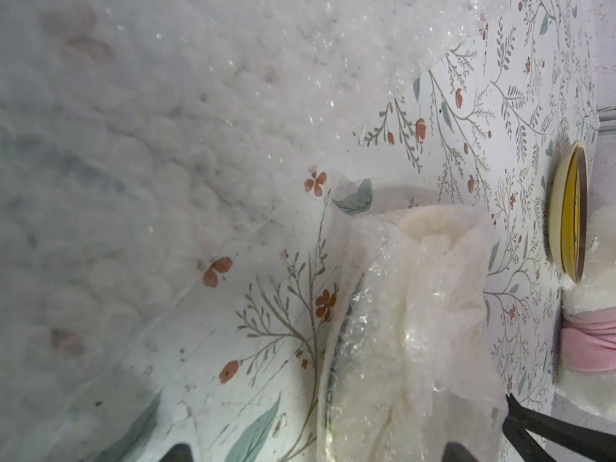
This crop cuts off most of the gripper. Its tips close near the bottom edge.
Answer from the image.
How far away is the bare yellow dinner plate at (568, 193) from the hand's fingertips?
approximately 422 mm
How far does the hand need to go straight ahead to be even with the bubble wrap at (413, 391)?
approximately 52 mm
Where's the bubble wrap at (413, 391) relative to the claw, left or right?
right
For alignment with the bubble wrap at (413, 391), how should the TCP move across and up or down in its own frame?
right: 41 mm and down: 29 mm
